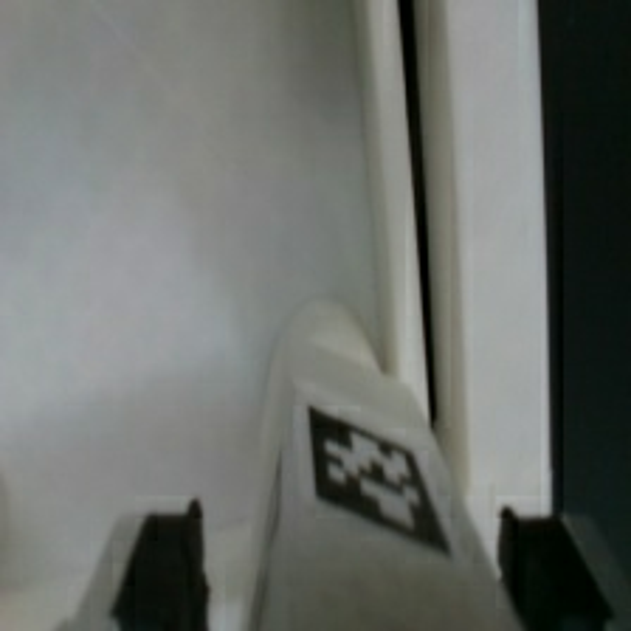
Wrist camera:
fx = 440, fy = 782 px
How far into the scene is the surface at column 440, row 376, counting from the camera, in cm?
11
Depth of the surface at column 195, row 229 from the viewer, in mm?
127
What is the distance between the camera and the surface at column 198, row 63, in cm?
12
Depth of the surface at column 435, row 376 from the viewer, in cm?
12
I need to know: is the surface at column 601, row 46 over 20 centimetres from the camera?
No.
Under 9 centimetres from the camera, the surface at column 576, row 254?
No.
